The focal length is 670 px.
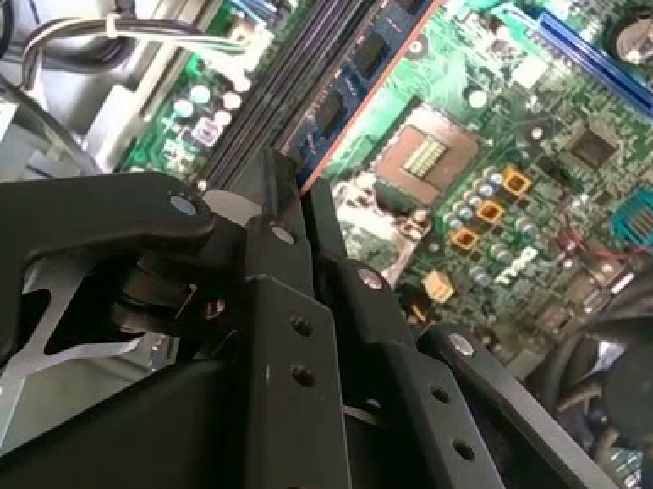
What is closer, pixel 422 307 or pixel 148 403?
pixel 148 403

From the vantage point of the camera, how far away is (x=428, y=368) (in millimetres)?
99

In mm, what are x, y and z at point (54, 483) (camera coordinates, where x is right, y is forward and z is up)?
(-25, 60, -22)

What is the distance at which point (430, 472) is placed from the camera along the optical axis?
0.257ft

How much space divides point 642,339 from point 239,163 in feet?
0.630

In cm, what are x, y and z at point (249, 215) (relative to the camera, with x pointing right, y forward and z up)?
(-1.5, 12.9, 0.6)

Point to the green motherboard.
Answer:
[530,98]

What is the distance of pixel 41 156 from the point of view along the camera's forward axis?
30.0cm

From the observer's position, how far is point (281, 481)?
0.065 meters

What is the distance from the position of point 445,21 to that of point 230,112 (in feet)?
0.330

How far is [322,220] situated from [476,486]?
0.072m

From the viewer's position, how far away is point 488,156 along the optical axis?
32.8cm

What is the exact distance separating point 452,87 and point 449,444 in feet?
0.810

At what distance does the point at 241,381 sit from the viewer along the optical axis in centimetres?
8.0

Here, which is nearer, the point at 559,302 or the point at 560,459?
the point at 560,459

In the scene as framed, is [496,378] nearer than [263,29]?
Yes

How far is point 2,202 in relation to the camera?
83 millimetres

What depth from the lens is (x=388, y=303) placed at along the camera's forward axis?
0.118 m

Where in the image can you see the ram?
(388, 41)
